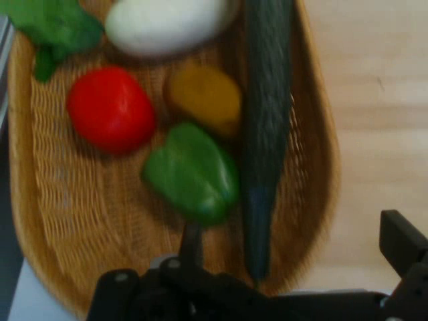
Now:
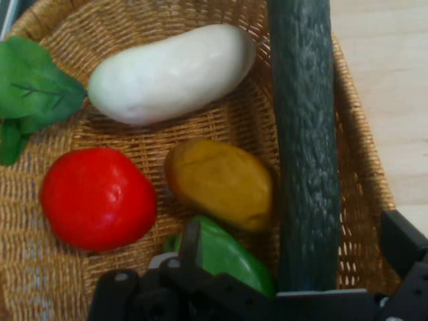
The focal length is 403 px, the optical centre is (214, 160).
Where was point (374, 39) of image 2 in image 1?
out of view
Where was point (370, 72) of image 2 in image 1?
[337, 22]
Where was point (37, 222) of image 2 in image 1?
[62, 131]
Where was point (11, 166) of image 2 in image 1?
[44, 85]
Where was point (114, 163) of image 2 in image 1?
[122, 80]
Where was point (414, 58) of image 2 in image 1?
[375, 11]
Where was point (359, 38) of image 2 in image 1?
out of view
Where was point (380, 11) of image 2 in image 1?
out of view
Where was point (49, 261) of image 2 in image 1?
[70, 161]
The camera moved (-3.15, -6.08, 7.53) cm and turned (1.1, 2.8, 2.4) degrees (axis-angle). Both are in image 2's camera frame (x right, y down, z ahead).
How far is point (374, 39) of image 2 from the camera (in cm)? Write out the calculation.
Match in image 1: out of view, so can't triangulate
Depth by eye ~ 34.1 cm
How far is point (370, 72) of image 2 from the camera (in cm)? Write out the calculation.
Match in image 1: (337, 22)
Lens distortion: small
Corrected for the turn = (337, 22) rotated by (-1.1, -2.8, -2.4) degrees = (309, 28)
Parallax in x = 309 - 370 = -61 px
Pixels from centre = 309 - 214 = 95 px
Depth = (focal length * move right - pixels from centre * move ahead) / parallax = (403 * (-3.15) - 95 * 7.53) / (-61) = (-1269.45 - 715.35) / (-61) = -1984.8 / (-61) = 32.5 cm
